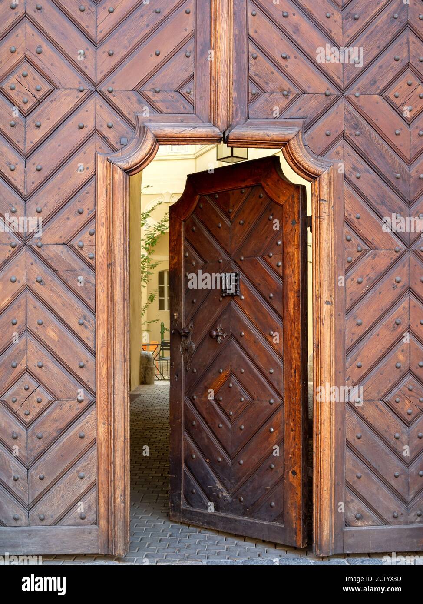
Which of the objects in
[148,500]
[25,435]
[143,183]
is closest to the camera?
[25,435]

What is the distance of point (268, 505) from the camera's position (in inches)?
143

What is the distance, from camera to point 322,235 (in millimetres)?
3381

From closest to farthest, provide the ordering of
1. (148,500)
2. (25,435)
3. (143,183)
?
(25,435) → (148,500) → (143,183)

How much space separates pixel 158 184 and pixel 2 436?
12483 millimetres

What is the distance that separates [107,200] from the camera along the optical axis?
3309 millimetres

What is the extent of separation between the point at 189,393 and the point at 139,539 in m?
1.07

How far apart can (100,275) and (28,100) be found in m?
1.18

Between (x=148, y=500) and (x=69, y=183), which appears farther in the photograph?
(x=148, y=500)

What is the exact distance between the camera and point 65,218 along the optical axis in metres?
3.32

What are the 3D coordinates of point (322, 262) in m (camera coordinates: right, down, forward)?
(0.70, -0.25, 3.37)

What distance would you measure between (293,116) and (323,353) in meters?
1.52

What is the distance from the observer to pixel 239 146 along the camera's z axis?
3439 millimetres

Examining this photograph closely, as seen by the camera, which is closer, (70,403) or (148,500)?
(70,403)

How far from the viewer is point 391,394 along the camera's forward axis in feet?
11.3

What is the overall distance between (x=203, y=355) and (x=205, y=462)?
31.0 inches

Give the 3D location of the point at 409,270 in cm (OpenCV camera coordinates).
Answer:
(129, -20, 346)

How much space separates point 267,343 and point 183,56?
1.95 metres

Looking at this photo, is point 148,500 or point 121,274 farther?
point 148,500

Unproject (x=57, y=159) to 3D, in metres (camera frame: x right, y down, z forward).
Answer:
(-0.96, -0.89, 3.31)

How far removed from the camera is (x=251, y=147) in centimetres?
325

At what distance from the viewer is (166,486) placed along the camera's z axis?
4840 mm

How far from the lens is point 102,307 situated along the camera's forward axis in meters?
3.31
